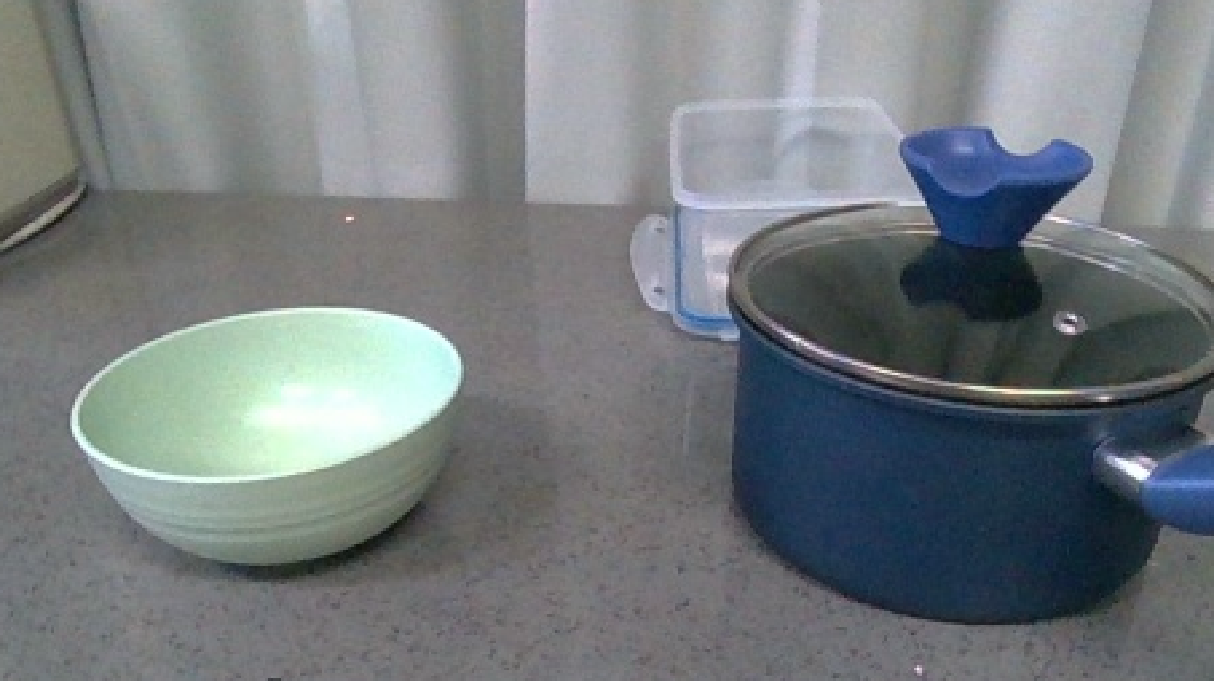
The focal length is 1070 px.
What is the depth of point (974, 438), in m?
0.319
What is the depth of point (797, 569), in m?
0.388
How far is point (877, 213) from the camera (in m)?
0.441
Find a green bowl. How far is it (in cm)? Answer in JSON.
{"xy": [263, 438], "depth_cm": 43.9}
